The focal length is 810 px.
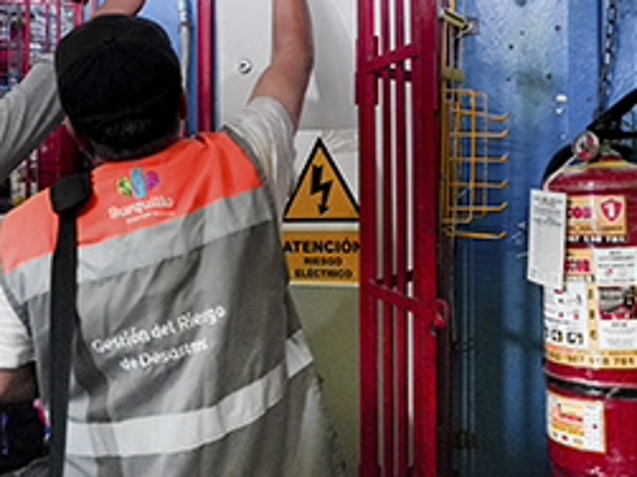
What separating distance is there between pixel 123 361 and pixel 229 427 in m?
0.22

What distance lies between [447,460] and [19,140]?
1256 mm

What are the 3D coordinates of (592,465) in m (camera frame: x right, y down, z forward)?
(0.45, 0.38, 1.43)

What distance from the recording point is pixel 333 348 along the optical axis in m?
2.04

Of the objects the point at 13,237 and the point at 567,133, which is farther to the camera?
the point at 567,133

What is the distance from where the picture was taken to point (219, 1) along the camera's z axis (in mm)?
2014

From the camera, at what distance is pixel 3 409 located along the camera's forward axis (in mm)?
1689

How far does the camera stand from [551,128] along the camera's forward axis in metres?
1.99

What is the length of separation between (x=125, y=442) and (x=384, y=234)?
722mm

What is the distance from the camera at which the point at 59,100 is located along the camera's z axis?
1463mm

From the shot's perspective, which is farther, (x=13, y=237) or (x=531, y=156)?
(x=531, y=156)

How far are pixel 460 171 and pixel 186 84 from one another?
75cm

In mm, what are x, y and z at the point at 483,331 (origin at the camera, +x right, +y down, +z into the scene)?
(391, 223, 2051)

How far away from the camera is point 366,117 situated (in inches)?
69.0

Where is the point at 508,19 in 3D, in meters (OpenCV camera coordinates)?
(0.45, -0.54, 2.01)

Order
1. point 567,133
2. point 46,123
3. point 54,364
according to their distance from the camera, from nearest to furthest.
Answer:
point 54,364 < point 46,123 < point 567,133

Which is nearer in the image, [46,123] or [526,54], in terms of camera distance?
[46,123]

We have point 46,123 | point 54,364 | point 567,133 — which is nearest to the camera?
point 54,364

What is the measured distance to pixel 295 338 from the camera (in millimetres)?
1615

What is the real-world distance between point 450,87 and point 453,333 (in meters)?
0.58

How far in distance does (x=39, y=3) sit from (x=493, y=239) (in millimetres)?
1396

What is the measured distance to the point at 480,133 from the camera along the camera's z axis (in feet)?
6.50

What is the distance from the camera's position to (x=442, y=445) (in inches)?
78.7
